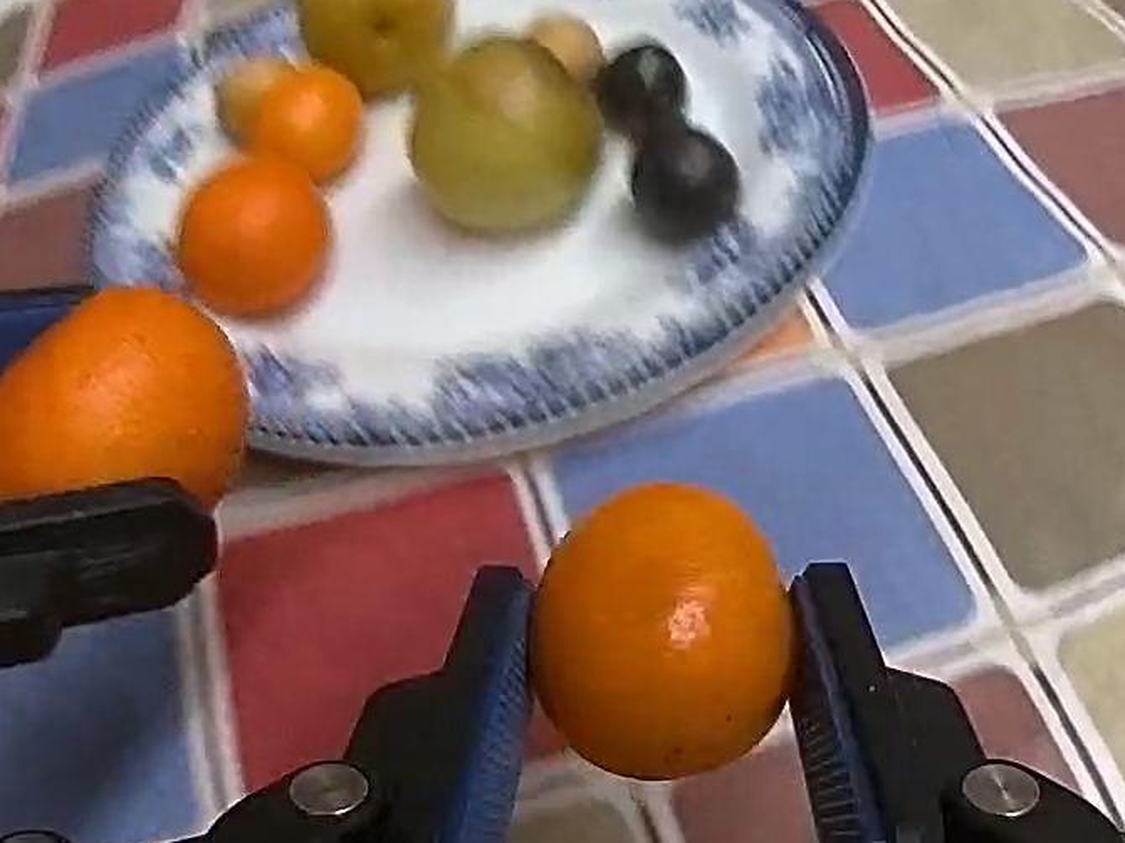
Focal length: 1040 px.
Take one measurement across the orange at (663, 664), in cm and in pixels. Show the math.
Actual size ≈ 3.3 cm
Endpoints: (663, 484), (663, 778)
Apparent size = 778 - 484 = 294 px
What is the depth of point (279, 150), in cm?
25.9
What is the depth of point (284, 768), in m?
0.17
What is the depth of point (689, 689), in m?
0.10
